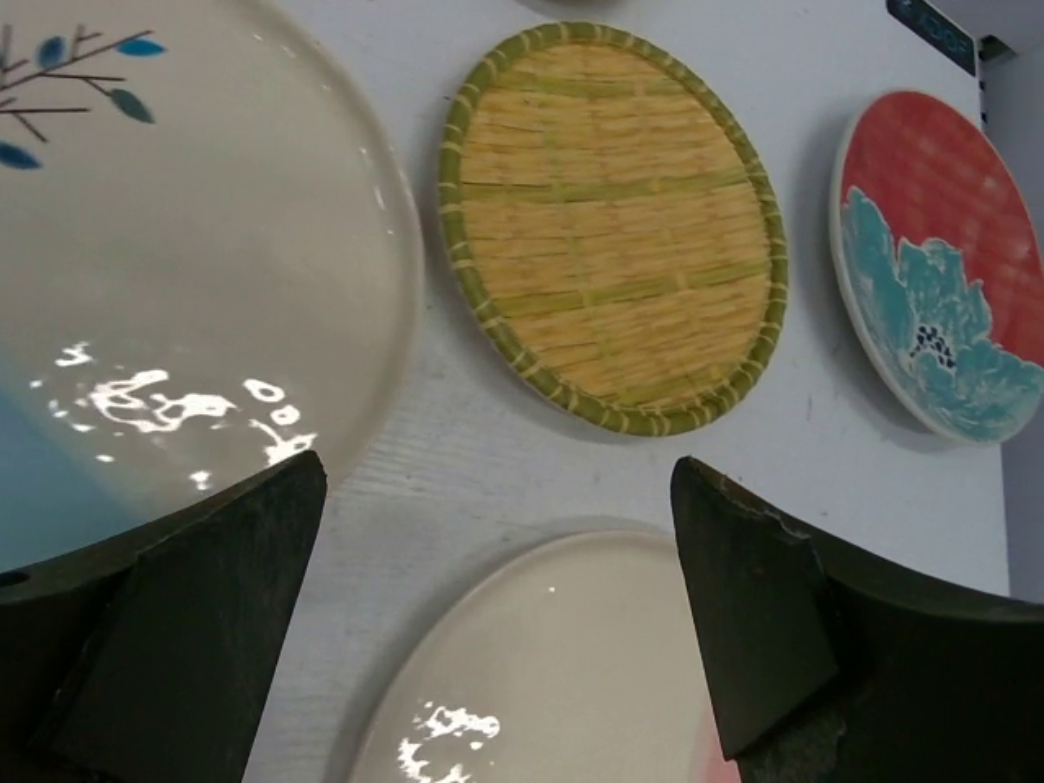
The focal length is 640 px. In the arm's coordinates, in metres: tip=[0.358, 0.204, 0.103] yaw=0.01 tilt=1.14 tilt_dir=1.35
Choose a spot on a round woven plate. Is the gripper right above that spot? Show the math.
Round woven plate: at (614, 227)
Going straight down, the gripper lands at: (393, 491)
Error right in the image ≈ 0.090 m
Error up in the image ≈ 0.117 m
Image right, in the arm's axes = (cos(yaw), sin(yaw)) = (cos(0.01), sin(0.01)) = (1.000, 0.010)
Image up, in the arm's axes = (-sin(yaw), cos(yaw)) = (-0.010, 1.000)
Move = error right × image right + error up × image up = 0.090 × (1.000, 0.010) + 0.117 × (-0.010, 1.000) = (0.089, 0.118) m
Target = tip + move = (0.358, 0.204) + (0.089, 0.118) = (0.447, 0.322) m
Distance to move = √(0.089² + 0.118²) = 0.148 m
Lined up (within 0.02 m)? 0.148 ≥ 0.02, so no
